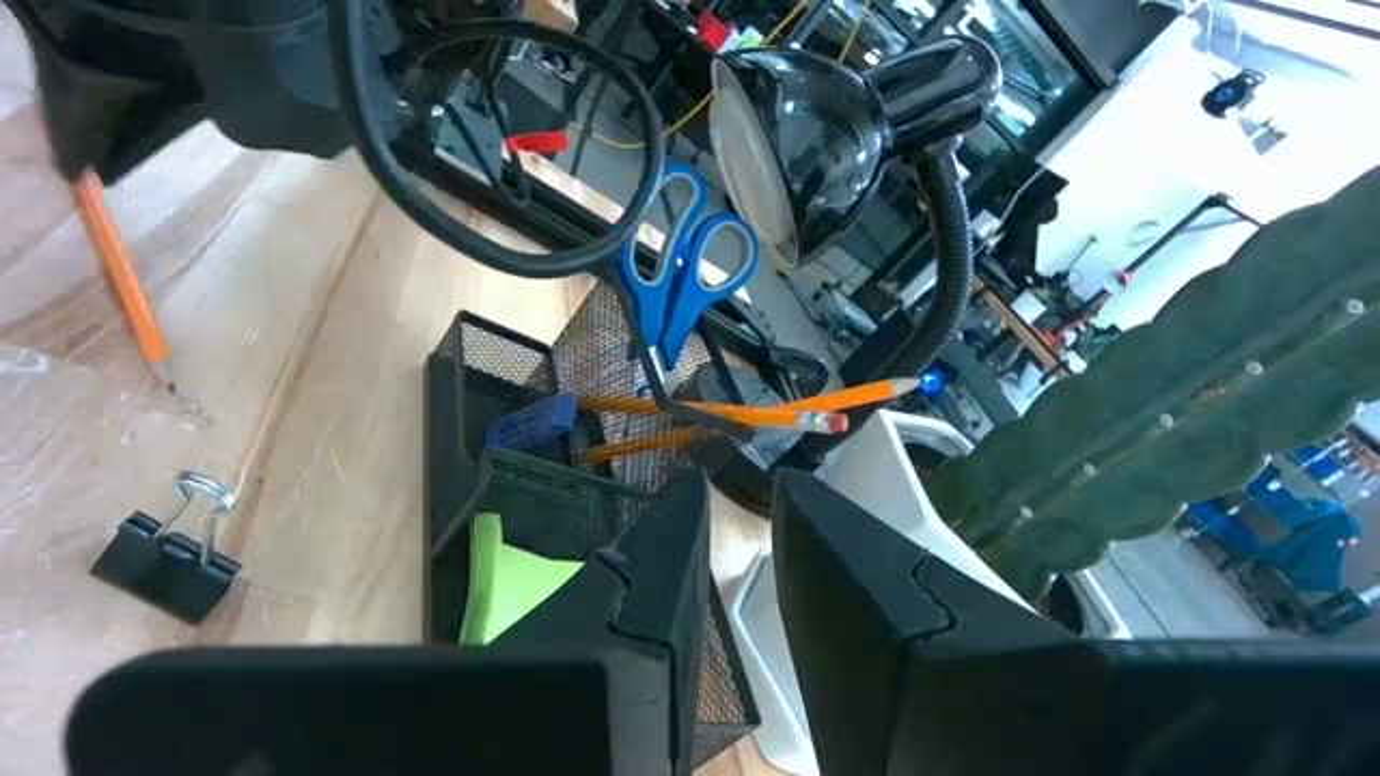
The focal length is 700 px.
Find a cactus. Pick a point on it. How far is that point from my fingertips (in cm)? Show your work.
Where the fingertips would meet: at (752, 501), depth ~ 10.9 cm
Cactus: at (1238, 378), depth ~ 24.1 cm
Ahead = object depth - fingertip depth = 24.1 - 10.9 = 13.2 cm
Right of the fingertips ~ 18.3 cm
Down from the fingertips ~ -2.0 cm
Straight-line distance = sqrt(ahead**2 + right**2 + down**2) = sqrt(13.2**2 + 18.3**2 + (-2.0)**2) = 22.7 cm
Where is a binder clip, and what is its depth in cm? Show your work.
Pixel: (156, 563)
Edge pixels: (135, 515), (232, 580)
Span in the image = sqrt((232 - 135)**2 + (580 - 515)**2) = 117 px
Real span ~ 3.2 cm
Distance = focal length * real span / span in the image = 700 * 3.2 / 117 = 19.1 cm
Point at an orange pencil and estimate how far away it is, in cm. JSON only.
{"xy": [156, 345], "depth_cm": 26.3}
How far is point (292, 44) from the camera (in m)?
0.21
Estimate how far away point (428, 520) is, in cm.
28.3
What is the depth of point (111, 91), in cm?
23.3
